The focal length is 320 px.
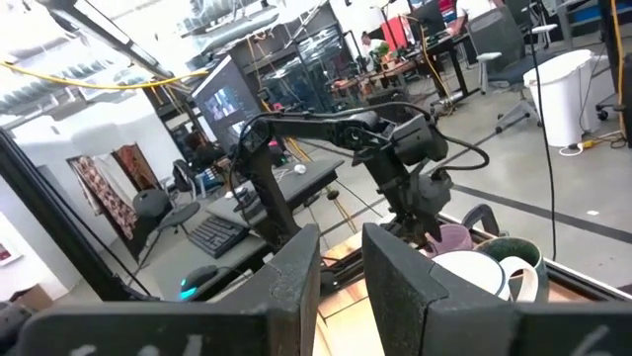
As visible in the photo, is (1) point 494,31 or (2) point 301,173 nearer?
(2) point 301,173

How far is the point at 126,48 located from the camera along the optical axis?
2.95 m

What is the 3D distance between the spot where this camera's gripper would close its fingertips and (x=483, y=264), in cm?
24.7

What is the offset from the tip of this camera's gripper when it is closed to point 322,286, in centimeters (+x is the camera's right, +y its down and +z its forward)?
(1.1, 23.3, 64.8)

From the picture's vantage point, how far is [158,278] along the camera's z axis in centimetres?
119.3

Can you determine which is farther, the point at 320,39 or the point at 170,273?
the point at 320,39

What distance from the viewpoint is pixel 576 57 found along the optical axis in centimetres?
227.8

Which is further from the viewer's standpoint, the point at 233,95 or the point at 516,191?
the point at 516,191

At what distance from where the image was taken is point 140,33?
383.8 centimetres

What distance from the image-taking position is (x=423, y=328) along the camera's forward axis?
0.07 m

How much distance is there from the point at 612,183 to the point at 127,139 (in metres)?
5.63

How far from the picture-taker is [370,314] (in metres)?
0.46

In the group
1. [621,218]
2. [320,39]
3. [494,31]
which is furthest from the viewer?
[320,39]

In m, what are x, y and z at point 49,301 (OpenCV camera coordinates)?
(-3.628, 1.665, 4.353)

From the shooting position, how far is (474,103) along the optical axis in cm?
425.3

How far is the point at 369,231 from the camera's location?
101 millimetres

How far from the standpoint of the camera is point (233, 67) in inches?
40.65

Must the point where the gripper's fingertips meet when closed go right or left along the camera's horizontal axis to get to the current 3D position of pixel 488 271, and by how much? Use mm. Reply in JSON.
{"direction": "right", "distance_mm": 149}

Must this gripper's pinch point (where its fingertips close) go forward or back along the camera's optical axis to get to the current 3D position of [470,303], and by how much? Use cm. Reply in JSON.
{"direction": "back", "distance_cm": 5.1}

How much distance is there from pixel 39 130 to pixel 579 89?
6.12 metres

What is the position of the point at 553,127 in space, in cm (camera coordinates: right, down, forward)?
(179.8, -39.6, 236.1)

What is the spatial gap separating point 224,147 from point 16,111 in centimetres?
440.6

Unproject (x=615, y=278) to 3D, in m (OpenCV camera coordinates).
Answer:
(1.293, 0.419, 1.351)

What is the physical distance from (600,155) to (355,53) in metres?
4.04

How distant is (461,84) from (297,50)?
2.67 m

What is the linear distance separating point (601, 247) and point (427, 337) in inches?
78.89

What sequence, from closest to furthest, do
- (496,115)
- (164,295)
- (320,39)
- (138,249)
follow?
(164,295), (496,115), (138,249), (320,39)
